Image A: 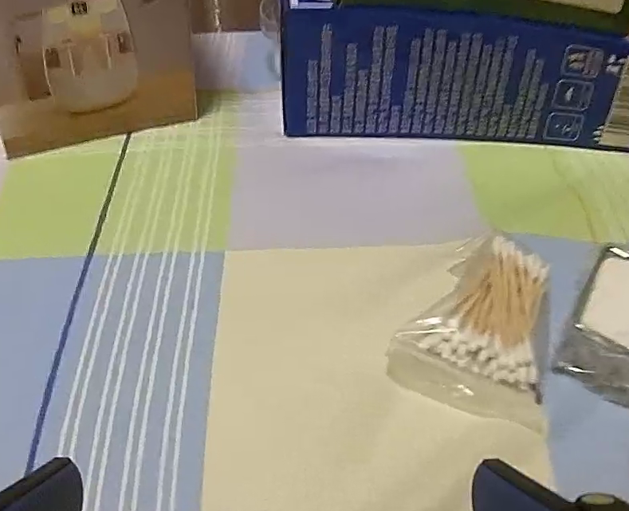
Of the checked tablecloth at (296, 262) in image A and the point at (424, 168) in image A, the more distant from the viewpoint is the point at (424, 168) in image A.
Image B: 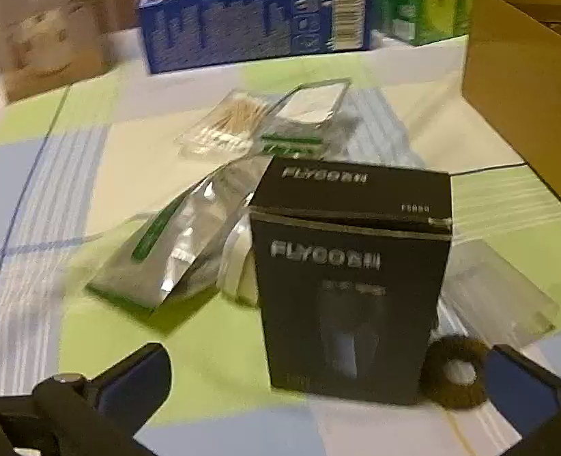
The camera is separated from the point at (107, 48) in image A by 33.6 centimetres.
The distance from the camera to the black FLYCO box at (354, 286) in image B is 21.0 centimetres.
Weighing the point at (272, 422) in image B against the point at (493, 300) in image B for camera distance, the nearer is the point at (272, 422) in image B.
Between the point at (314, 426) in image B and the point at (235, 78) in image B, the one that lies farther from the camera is the point at (235, 78) in image B.
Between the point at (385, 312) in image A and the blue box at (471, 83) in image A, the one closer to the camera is the point at (385, 312) in image A.
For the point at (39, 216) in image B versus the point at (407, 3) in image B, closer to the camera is the point at (39, 216) in image B.
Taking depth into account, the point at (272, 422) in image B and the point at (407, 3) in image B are 54.6 centimetres apart.
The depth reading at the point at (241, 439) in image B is 25.4 centimetres.
